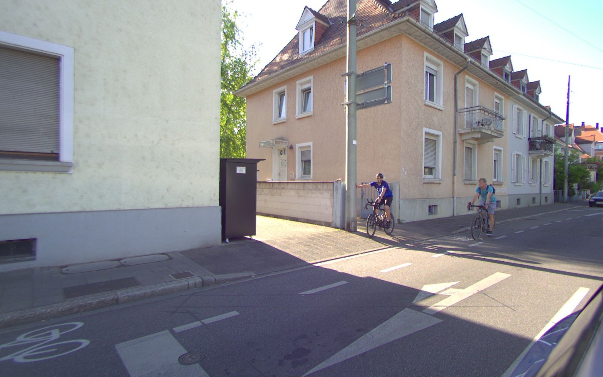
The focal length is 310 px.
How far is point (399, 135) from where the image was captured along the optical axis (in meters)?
12.2

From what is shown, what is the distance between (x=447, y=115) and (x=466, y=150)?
2.58m

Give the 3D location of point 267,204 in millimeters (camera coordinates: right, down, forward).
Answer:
(-1258, 805, 13077)

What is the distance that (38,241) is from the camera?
203 inches

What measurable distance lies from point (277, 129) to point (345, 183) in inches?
366

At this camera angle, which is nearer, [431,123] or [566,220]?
[431,123]

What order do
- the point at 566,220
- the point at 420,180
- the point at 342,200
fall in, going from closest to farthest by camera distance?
the point at 342,200
the point at 420,180
the point at 566,220

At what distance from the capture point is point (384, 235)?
359 inches

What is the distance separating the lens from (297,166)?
16.9 m

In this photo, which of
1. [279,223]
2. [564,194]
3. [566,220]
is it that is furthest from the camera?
[564,194]

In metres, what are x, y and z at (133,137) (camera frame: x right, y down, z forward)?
(-3.20, -0.88, 6.06)

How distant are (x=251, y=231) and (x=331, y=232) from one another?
7.92 feet

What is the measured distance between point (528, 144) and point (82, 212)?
27286 mm

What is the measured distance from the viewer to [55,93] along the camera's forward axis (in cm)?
539

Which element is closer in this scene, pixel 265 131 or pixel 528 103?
pixel 265 131

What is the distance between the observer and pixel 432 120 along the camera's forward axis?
13689mm

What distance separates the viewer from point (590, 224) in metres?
12.8

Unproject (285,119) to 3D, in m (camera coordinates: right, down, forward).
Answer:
(-0.65, -3.54, 17.61)

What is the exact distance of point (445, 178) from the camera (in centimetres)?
1450

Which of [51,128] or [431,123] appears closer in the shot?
[51,128]

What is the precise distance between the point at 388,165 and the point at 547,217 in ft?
30.6

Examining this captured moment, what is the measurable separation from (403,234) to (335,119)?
701 cm

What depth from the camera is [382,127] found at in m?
12.7
